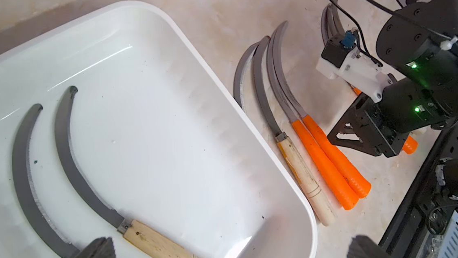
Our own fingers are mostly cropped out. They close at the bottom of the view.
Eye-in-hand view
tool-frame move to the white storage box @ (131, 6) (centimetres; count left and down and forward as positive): (11, -3, 26)
